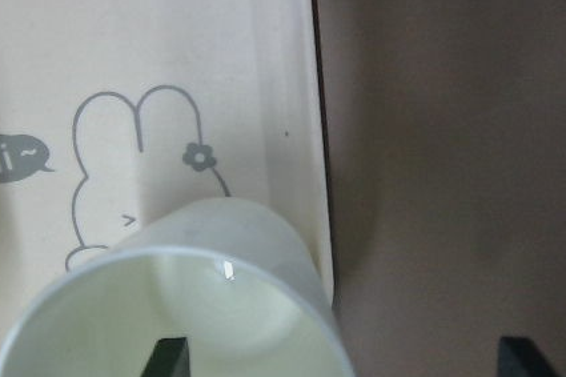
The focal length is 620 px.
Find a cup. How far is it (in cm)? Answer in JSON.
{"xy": [217, 275], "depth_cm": 20.9}
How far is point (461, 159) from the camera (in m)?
0.203
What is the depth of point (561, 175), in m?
0.203
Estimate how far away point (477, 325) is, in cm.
21.2
